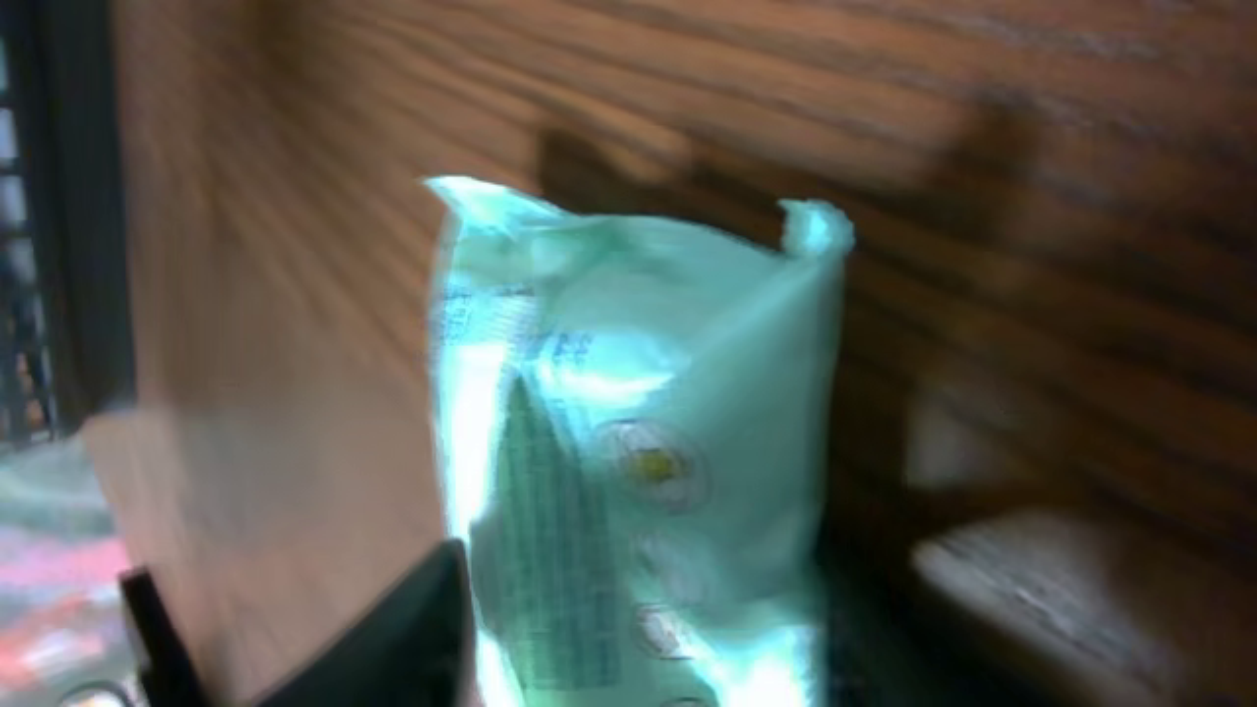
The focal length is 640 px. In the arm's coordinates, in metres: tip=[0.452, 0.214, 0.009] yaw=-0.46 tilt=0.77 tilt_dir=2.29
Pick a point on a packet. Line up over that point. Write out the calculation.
Packet: pixel (649, 489)
Where the gripper would land: (621, 584)
Error right in the image ≈ 0.012 m
Error up in the image ≈ 0.021 m
Image right, in the arm's axes = (cos(yaw), sin(yaw)) = (cos(-0.46), sin(-0.46)) = (0.896, -0.444)
Image up, in the arm's axes = (-sin(yaw), cos(yaw)) = (0.444, 0.896)
Move = error right × image right + error up × image up = 0.012 × (0.896, -0.444) + 0.021 × (0.444, 0.896) = (0.020, 0.013) m
Goal = tip + move = (0.452, 0.214) + (0.020, 0.013) = (0.472, 0.227) m
Distance to move = √(0.020² + 0.013²) = 0.024 m
Lined up to begin with (within 0.02 m)? 0.024 ≥ 0.02, so no
